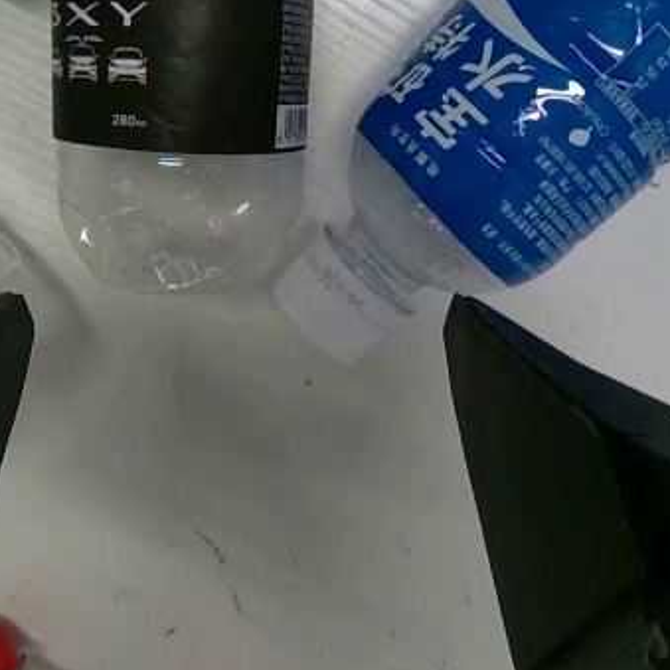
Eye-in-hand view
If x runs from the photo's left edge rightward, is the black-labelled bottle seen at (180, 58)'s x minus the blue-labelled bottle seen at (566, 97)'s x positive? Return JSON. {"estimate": "no"}
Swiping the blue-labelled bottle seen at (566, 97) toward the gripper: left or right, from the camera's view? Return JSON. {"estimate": "left"}
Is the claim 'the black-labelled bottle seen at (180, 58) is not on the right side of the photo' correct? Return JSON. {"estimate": "yes"}
